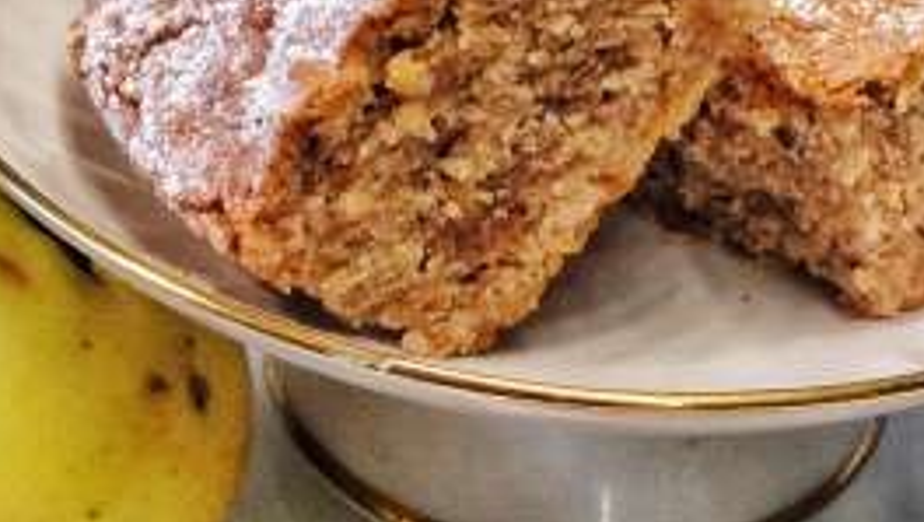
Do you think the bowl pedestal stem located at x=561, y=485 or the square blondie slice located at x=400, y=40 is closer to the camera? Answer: The square blondie slice is closer to the camera.
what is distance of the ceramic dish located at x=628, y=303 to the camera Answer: Roughly 39.7 centimeters.
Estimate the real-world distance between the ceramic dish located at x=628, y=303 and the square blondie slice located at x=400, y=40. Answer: Around 5.1 centimeters.
